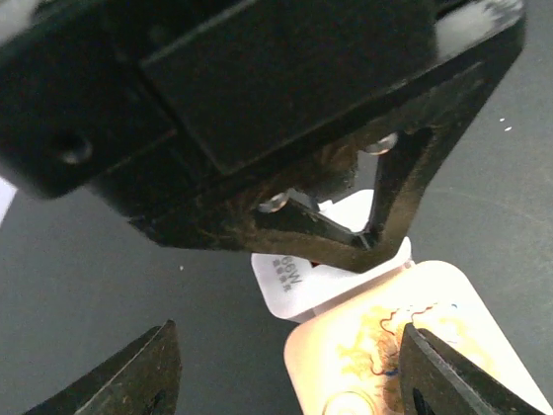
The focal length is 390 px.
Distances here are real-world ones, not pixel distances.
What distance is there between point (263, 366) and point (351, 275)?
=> Straight line: 10.5 cm.
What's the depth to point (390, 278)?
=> Its depth is about 10.7 cm.
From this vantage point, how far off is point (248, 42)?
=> 3.4 cm.
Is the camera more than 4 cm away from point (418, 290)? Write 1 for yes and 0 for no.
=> 1
